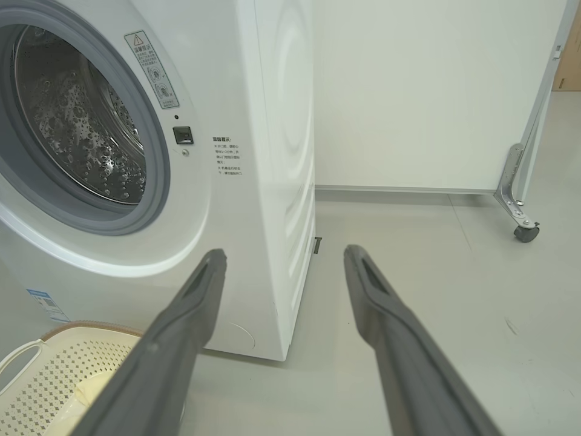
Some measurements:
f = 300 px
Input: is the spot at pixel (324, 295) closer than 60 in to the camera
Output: yes
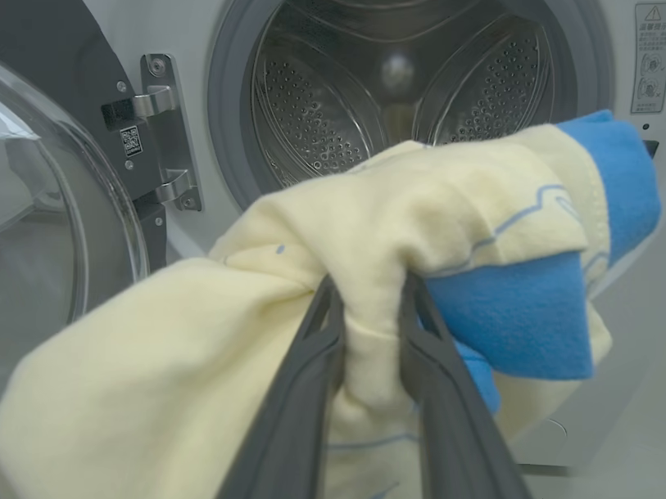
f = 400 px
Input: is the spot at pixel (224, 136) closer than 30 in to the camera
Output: yes
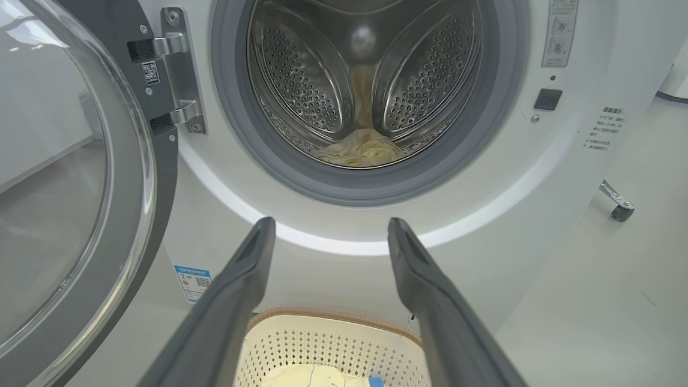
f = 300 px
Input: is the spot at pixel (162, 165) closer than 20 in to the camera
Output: yes
